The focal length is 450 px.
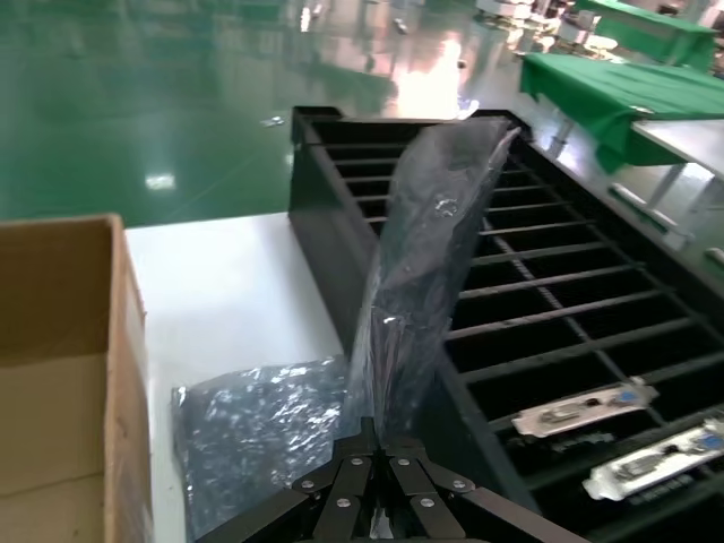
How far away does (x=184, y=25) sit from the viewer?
384.8 cm

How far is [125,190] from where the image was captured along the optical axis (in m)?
2.046

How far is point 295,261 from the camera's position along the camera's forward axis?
0.566 m

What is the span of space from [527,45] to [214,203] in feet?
14.419

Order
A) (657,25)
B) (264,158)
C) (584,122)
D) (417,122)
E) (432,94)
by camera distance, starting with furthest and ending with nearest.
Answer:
1. (657,25)
2. (432,94)
3. (264,158)
4. (584,122)
5. (417,122)

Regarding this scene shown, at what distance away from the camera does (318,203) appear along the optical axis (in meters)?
0.481

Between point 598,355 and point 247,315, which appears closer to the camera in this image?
point 598,355

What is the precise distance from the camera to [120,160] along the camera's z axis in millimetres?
2209

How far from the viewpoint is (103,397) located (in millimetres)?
387

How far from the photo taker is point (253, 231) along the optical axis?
59.5cm

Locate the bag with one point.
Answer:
(425, 248)

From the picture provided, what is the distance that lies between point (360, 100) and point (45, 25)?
242.7 centimetres

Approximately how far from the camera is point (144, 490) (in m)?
0.281

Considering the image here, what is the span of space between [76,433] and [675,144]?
61.95 inches

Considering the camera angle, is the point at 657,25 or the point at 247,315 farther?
the point at 657,25

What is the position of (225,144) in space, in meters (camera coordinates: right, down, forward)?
(-0.759, -0.712, 2.519)

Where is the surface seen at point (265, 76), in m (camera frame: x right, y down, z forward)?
(-0.704, -1.451, 3.321)

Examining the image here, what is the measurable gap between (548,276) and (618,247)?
0.292 ft
